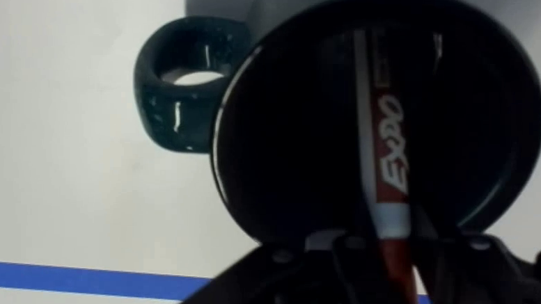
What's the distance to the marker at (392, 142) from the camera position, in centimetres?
16.6
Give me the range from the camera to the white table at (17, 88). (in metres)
0.252
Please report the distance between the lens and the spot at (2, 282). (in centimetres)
33.3
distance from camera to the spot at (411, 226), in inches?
6.3
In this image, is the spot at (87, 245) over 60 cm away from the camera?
Nope.
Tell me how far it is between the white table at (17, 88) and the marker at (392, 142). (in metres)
0.185
